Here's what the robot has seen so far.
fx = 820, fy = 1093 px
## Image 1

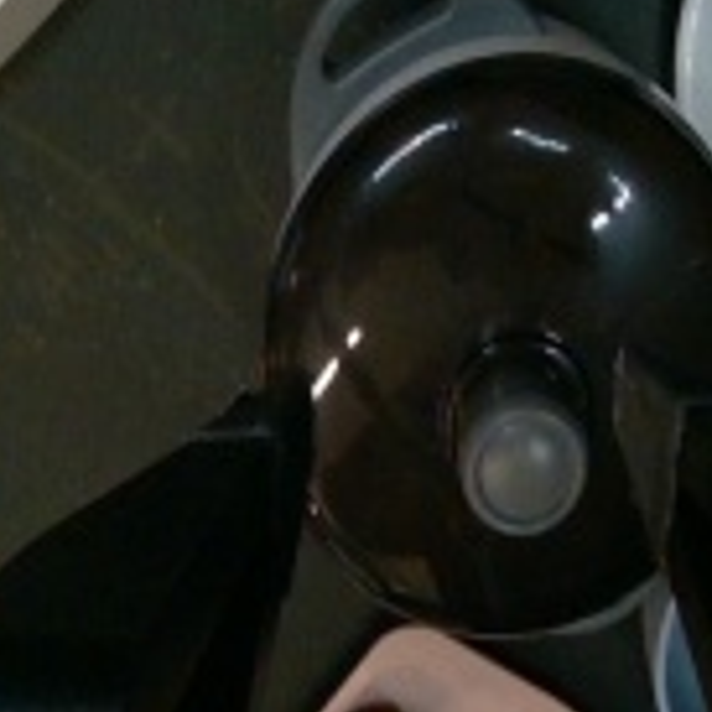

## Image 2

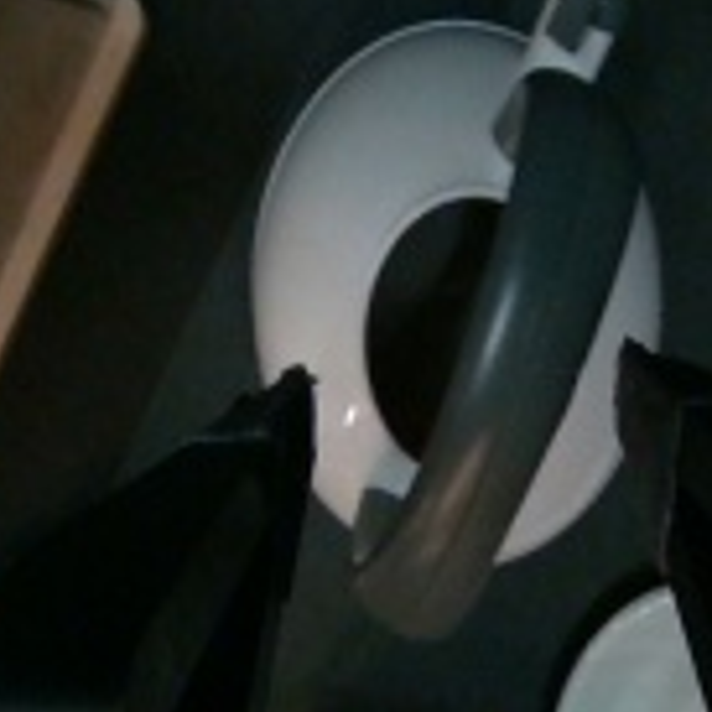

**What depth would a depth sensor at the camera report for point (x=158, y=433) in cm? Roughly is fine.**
29 cm.

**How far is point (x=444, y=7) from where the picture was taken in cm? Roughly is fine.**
26 cm.

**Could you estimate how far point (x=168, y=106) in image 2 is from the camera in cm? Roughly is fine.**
27 cm.

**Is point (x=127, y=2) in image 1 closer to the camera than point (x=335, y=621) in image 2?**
Yes.

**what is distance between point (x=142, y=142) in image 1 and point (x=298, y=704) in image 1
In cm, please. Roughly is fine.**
17 cm.

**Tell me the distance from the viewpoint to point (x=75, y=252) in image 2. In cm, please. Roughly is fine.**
28 cm.

